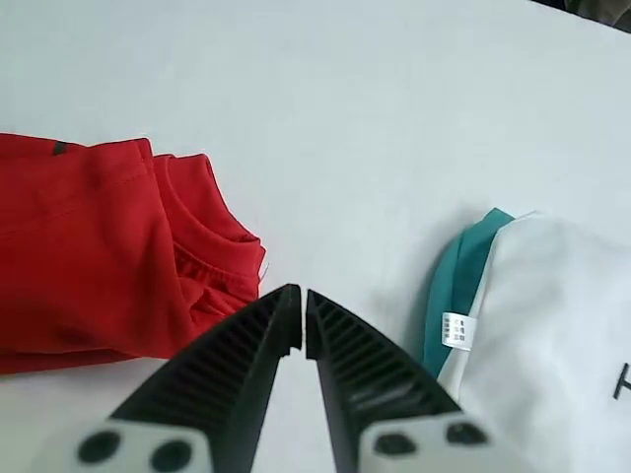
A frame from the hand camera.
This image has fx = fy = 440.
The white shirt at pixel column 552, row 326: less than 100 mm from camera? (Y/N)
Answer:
N
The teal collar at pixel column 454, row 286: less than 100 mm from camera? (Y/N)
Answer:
N
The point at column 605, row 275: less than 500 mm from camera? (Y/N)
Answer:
Y
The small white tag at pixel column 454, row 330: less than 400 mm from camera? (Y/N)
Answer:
Y
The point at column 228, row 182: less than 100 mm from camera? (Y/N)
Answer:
N
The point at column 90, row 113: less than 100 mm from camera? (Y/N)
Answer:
N
